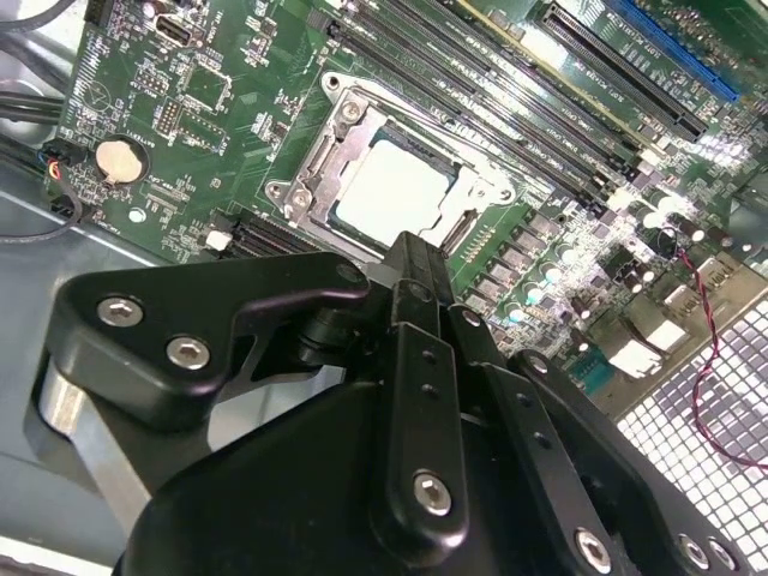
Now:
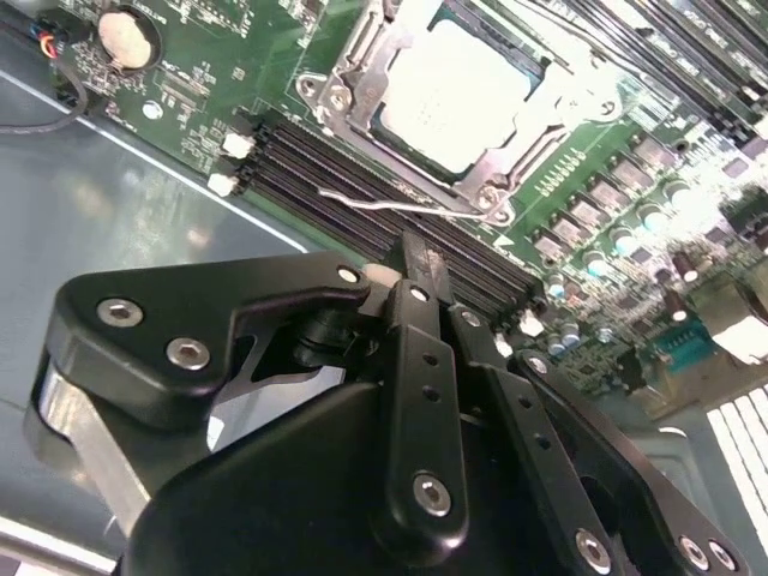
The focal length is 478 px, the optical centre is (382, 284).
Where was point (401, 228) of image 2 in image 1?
hidden
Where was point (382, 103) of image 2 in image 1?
[337, 201]
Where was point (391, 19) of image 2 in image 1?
[341, 140]
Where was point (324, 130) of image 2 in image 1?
[289, 223]
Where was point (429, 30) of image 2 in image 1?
[370, 147]
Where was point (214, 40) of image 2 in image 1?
[195, 158]
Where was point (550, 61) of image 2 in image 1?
[460, 165]
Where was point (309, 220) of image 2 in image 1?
hidden
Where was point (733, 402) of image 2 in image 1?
[633, 411]
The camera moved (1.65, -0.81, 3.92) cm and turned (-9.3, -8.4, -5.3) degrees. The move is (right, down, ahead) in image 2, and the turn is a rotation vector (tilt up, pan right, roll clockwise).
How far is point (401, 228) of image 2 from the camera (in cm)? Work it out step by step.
Match in image 1: hidden, so can't triangulate
Depth ≈ 21.3 cm
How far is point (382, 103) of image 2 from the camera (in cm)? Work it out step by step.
Match in image 1: (337, 201)
Lens distortion: small
With the camera's turn undone = (337, 201) rotated by (9.3, 8.4, 5.3) degrees = (419, 118)
Parallax in x = 419 - 382 = 37 px
Pixels from centre = 419 - 382 = 37 px
Depth = (focal length * move right - pixels from centre * move ahead) / parallax = (478 * 1.65 - 37 * 3.92) / 37 = (788.7 - 145.04) / 37 = 643.66 / 37 = 17.4 cm
